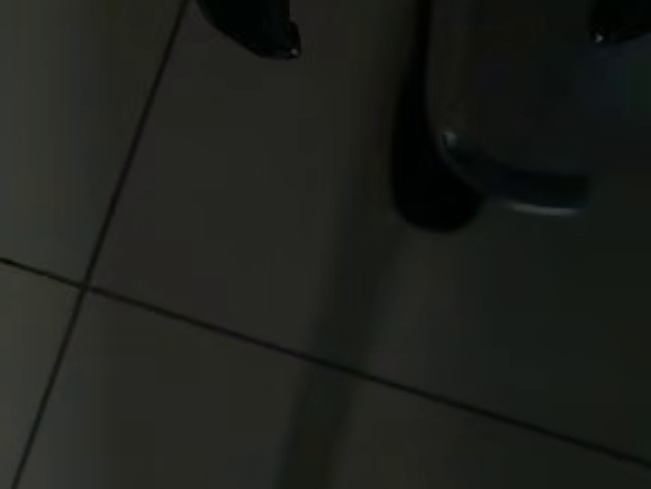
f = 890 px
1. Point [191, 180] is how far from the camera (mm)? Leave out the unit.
652
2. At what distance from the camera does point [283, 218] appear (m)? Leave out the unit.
0.651
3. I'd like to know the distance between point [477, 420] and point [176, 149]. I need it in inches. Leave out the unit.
11.5
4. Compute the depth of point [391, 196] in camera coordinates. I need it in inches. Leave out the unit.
25.6
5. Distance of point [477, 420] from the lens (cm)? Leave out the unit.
65.5
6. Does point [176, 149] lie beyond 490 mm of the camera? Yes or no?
yes
